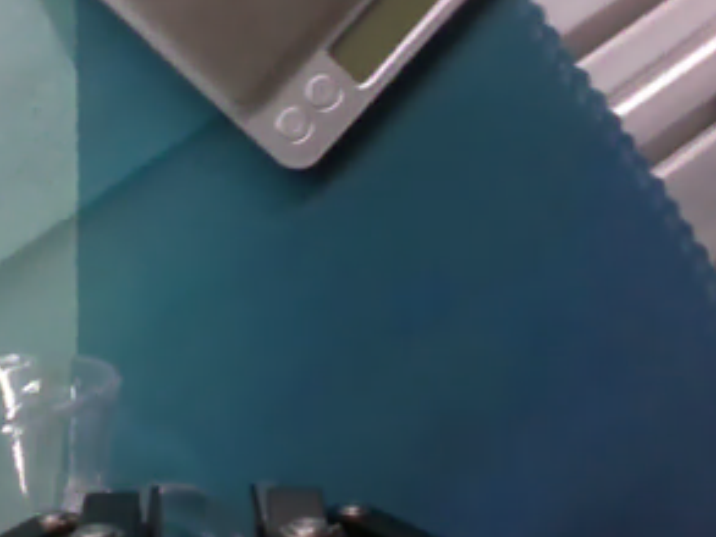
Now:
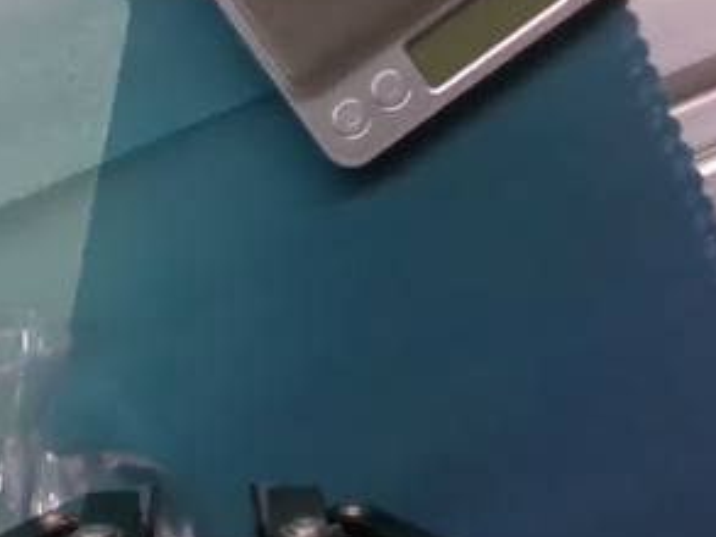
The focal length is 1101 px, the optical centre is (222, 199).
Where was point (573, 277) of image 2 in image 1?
[524, 229]
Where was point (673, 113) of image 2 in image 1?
[580, 65]
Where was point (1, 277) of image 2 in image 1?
[8, 330]
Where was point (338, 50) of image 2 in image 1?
[268, 65]
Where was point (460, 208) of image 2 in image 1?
[409, 187]
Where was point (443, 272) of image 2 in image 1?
[406, 247]
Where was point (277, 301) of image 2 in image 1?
[261, 304]
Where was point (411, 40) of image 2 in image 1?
[333, 44]
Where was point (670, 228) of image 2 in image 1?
[602, 167]
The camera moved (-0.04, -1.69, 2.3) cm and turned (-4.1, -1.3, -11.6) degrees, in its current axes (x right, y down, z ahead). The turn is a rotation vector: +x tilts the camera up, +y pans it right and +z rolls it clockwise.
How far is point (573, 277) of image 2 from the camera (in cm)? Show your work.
Same point in image 1: (524, 229)
Lens distortion: small
With the camera's turn undone = (524, 229) rotated by (4.1, 1.3, 11.6) degrees = (546, 214)
Disparity in y = 214 - 277 = -63 px
Pixels from centre = 214 - 199 = 15 px
Depth = (focal length * move down - pixels from centre * move ahead) / disparity = (1101 * (-1.69) - 15 * 2.3) / (-63) = (-1860.69 - 34.5) / (-63) = -1895.19 / (-63) = 30.1 cm
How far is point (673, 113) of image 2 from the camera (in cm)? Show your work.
Same point in image 1: (580, 65)
Lens distortion: small
With the camera's turn undone = (580, 65) rotated by (4.1, 1.3, 11.6) degrees = (639, 62)
Disparity in y = 62 - 113 = -51 px
Pixels from centre = 62 - 199 = -137 px
Depth = (focal length * move down - pixels from centre * move ahead) / disparity = (1101 * (-1.69) - (-137) * 2.3) / (-51) = (-1860.69 - (-315.1)) / (-51) = -1545.59 / (-51) = 30.3 cm
